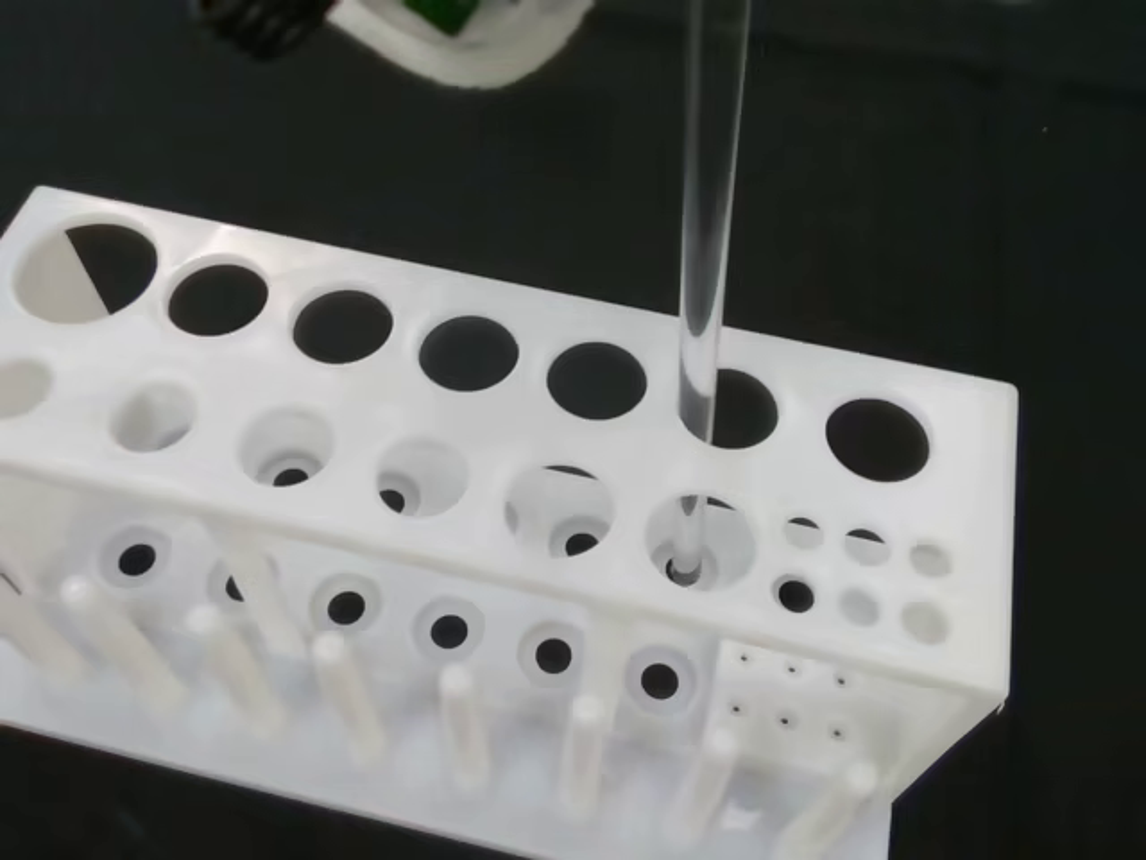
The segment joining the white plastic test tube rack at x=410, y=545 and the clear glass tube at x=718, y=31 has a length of 0.11 m.
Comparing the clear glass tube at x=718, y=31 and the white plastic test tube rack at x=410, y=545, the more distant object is the white plastic test tube rack.
